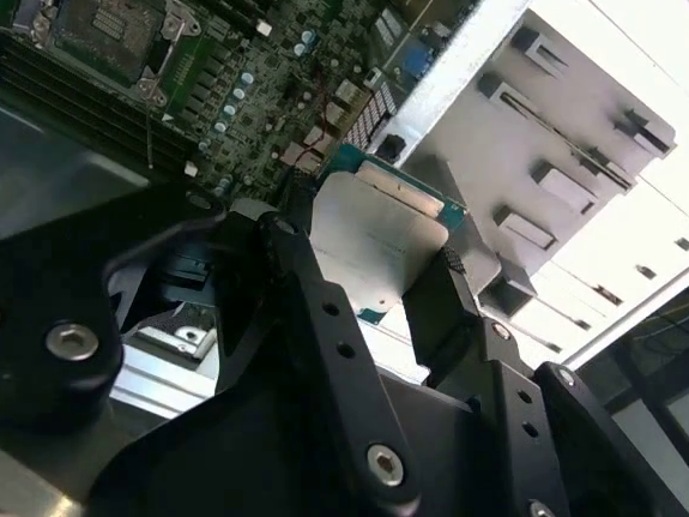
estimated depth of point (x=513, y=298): 428 millimeters
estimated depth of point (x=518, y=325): 494 millimeters
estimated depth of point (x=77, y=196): 314 millimeters
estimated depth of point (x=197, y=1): 300 millimeters
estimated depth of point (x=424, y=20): 211 millimeters
